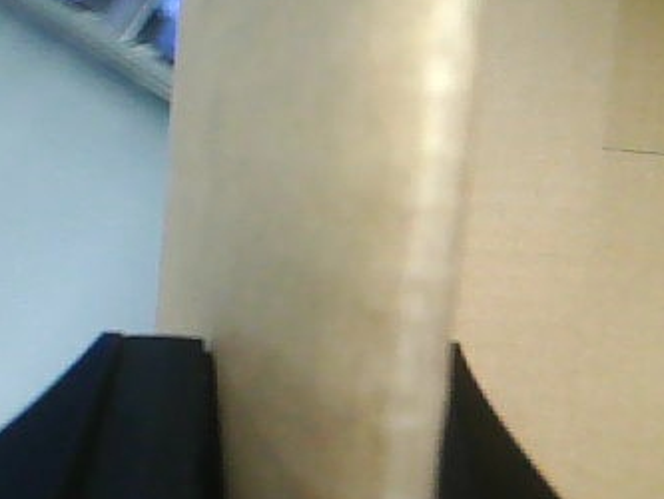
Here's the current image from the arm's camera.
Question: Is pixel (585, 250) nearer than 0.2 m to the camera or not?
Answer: No

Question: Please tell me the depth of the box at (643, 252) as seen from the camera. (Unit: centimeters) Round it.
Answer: 34 cm

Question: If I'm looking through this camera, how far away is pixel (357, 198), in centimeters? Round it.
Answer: 8 cm

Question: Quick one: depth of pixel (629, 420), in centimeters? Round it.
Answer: 34 cm

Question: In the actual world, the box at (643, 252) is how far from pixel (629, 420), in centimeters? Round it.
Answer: 6 cm

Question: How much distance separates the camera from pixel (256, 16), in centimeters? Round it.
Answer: 11 cm

